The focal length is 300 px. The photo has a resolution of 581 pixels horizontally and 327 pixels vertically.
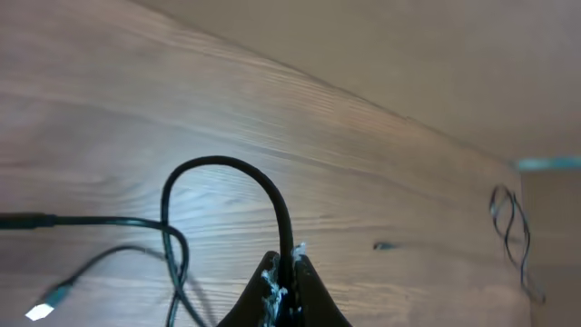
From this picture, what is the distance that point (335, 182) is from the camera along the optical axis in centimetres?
56.6

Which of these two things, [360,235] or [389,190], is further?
[389,190]

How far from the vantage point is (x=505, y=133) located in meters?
0.727

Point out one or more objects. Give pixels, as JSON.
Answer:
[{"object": "black cable", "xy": [224, 161]}]

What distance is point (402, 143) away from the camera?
26.86 inches

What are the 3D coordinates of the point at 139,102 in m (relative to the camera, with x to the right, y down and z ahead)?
(-0.212, -0.086, 0.410)

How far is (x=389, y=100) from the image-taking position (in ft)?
2.075

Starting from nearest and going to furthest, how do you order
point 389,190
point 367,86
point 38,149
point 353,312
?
point 38,149, point 353,312, point 367,86, point 389,190

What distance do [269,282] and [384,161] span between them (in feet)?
2.002

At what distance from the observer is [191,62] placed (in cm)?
45.6

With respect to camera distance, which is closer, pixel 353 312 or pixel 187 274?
pixel 187 274

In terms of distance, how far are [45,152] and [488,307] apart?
0.992 metres

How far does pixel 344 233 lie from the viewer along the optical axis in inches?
22.01

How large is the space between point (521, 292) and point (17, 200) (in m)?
1.169

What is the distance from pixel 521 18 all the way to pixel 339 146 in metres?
0.329

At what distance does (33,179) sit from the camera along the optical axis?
340mm

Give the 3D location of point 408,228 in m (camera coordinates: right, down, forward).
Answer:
(0.260, 0.143, 0.651)

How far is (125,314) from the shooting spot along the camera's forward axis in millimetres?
366
